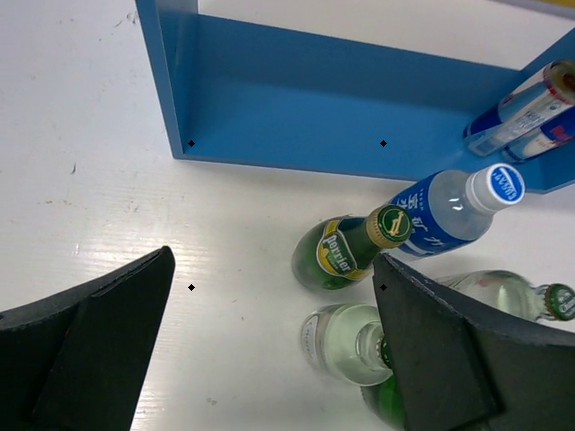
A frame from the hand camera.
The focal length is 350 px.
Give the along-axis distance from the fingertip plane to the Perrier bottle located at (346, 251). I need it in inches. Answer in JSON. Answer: {"estimate_in": 2.8}
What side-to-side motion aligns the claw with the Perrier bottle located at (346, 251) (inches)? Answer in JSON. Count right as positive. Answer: {"right_in": 2.0}
